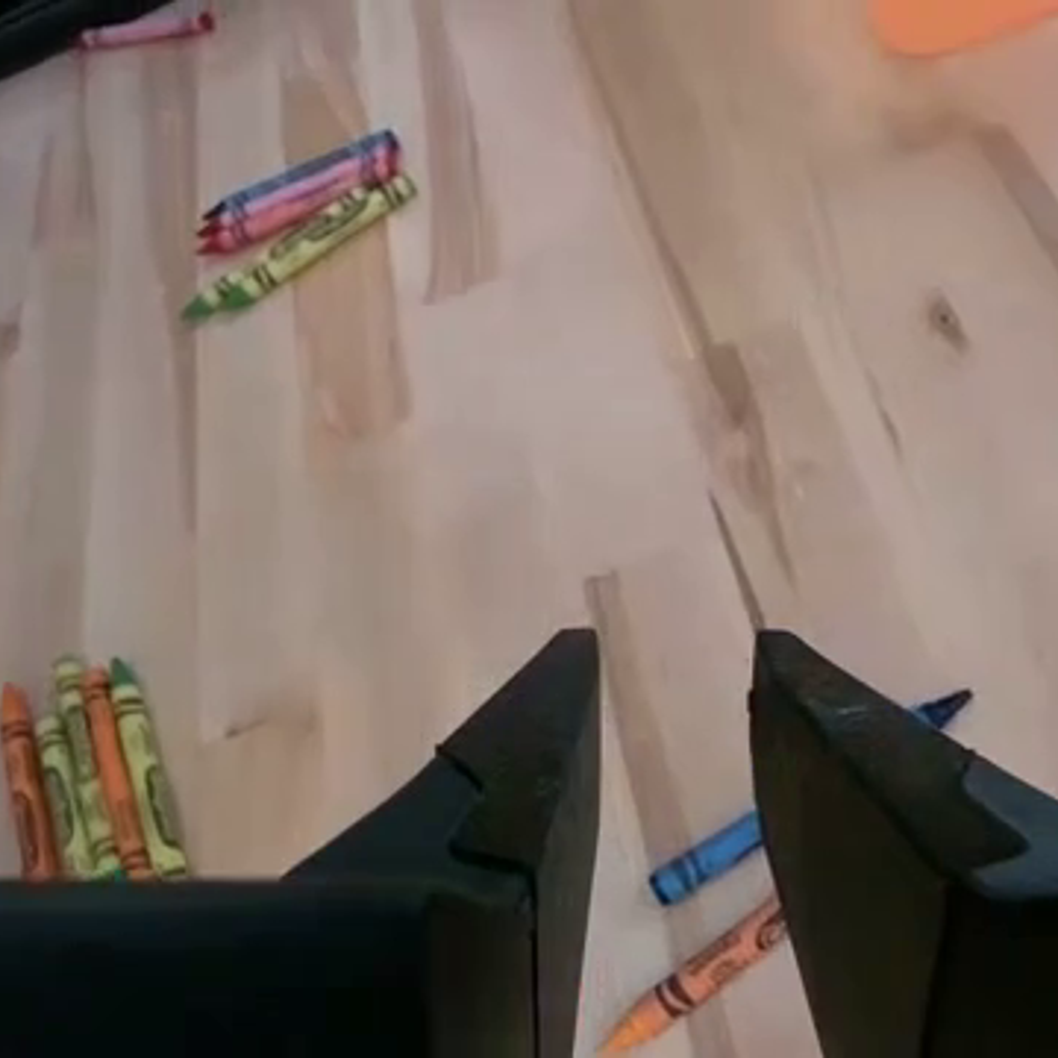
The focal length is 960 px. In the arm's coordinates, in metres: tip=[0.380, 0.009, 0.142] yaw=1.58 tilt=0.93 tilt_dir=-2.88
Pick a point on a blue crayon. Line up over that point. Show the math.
Blue crayon: pixel (718, 853)
Where the gripper would land: (840, 891)
Error right in the image ≈ -0.028 m
Error up in the image ≈ 0.009 m
Image right, in the arm's axes = (cos(yaw), sin(yaw)) = (cos(1.58), sin(1.58)) = (-0.009, 1.000)
Image up, in the arm's axes = (-sin(yaw), cos(yaw)) = (-1.000, -0.009)
Move = error right · image right + error up · image up = -0.028 · (-0.009, 1.000) + 0.009 · (-1.000, -0.009) = (-0.009, -0.028) m
Goal = tip + move = (0.380, 0.009) + (-0.009, -0.028) = (0.371, -0.019) m
Distance to move = √((-0.009)² + (-0.028)²) = 0.029 m
Lined up already (within 0.02 m)? 0.029 ≥ 0.02, so no
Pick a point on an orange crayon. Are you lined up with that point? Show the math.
Orange crayon: pixel (692, 988)
Where the gripper would land: (840, 891)
Error right in the image ≈ -0.036 m
Error up in the image ≈ -0.021 m
Image right, in the arm's axes = (cos(yaw), sin(yaw)) = (cos(1.58), sin(1.58)) = (-0.009, 1.000)
Image up, in the arm's axes = (-sin(yaw), cos(yaw)) = (-1.000, -0.009)
Move = error right · image right + error up · image up = -0.036 · (-0.009, 1.000) + (-0.021) · (-1.000, -0.009) = (0.021, -0.036) m
Goal = tip + move = (0.380, 0.009) + (0.021, -0.036) = (0.401, -0.027) m
Distance to move = √(0.021² + (-0.036)²) = 0.042 m
Lined up (within 0.02 m)? 0.042 ≥ 0.02, so no
